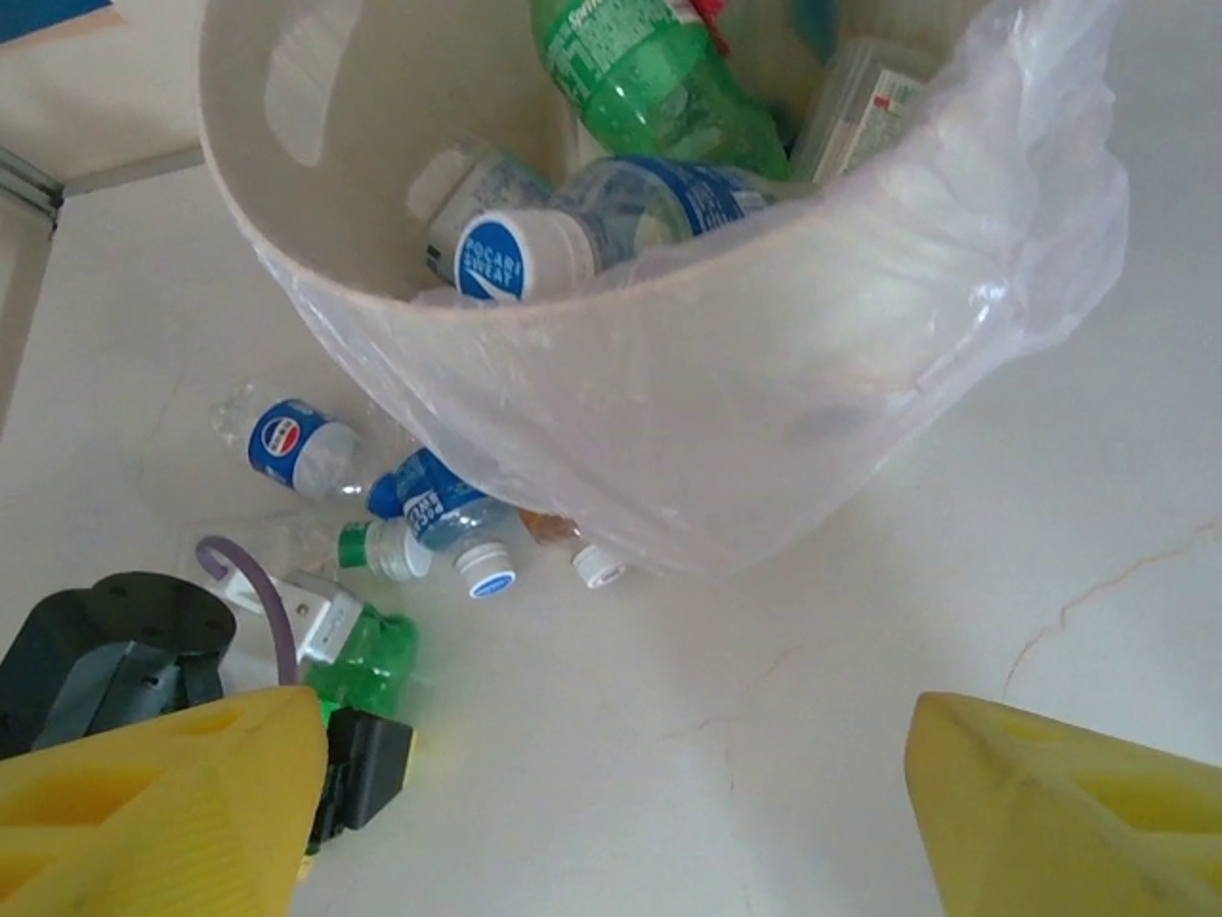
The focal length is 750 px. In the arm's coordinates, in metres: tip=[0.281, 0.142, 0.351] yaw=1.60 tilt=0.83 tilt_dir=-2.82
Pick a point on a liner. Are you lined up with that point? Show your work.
Liner: pixel (955, 249)
Where the gripper would land if lowered straight down: (809, 712)
Gap right in the image ~ 0.056 m
Gap up in the image ~ 0.088 m
Image right, in the arm's axes = (cos(yaw), sin(yaw)) = (cos(1.60), sin(1.60)) = (-0.029, 1.000)
Image up, in the arm's axes = (-sin(yaw), cos(yaw)) = (-1.000, -0.029)
Move = gap right * image right + gap up * image up = 0.056 * (-0.029, 1.000) + 0.088 * (-1.000, -0.029) = (-0.090, 0.053) m
Target = tip + move = (0.281, 0.142) + (-0.090, 0.053) = (0.191, 0.195) m
Length of the move = sqrt((-0.090)**2 + 0.053**2) = 0.104 m
Lined up (within 0.02 m)? 0.104 >= 0.02, so no
